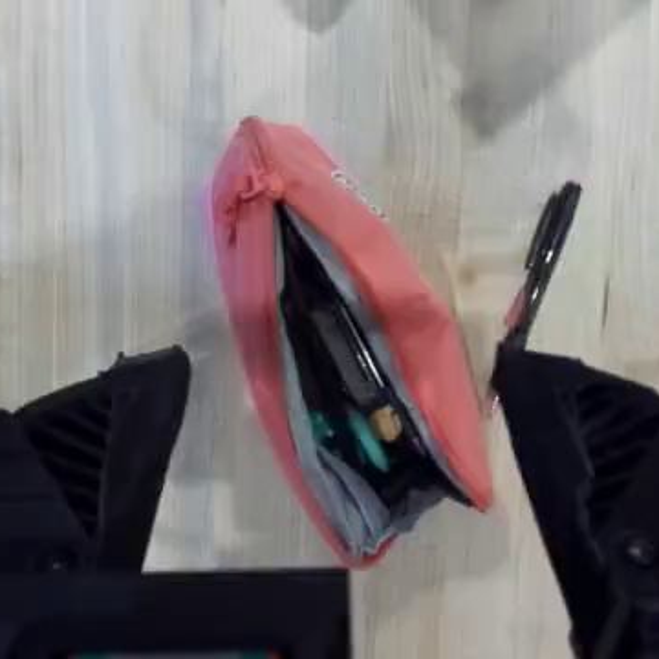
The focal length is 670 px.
real length of the bag at (354, 357): 0.22m.
the bag at (354, 357) width: 0.10m.
